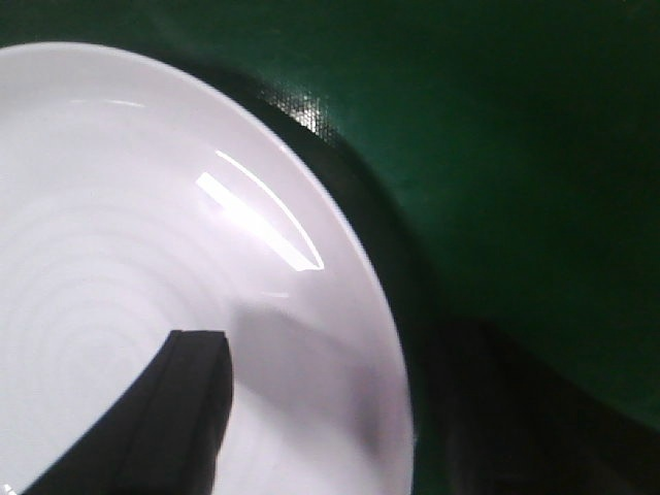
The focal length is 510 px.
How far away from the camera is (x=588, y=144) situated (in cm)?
11.2

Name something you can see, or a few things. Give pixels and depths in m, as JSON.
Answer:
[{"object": "pink plate", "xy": [156, 207], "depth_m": 0.145}]

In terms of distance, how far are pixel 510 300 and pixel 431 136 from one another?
0.04m

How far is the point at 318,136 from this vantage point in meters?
0.13

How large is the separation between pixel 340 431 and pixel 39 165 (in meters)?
0.11

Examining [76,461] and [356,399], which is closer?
[76,461]

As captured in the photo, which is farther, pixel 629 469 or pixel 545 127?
pixel 545 127

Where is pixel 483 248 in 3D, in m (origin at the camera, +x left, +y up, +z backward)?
(-0.037, -0.004, -0.120)

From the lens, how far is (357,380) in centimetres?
13.1

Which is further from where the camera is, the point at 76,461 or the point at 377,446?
the point at 377,446

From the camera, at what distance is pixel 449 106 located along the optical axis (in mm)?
118

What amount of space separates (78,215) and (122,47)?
0.05 meters

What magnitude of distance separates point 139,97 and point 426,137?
0.07 m

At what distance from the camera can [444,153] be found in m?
0.12

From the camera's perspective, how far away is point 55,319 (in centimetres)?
15.7

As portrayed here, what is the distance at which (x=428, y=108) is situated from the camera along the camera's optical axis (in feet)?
0.39

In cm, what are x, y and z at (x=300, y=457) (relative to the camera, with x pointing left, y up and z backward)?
(0.7, -6.2, -14.1)

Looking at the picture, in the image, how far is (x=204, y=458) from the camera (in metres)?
0.08
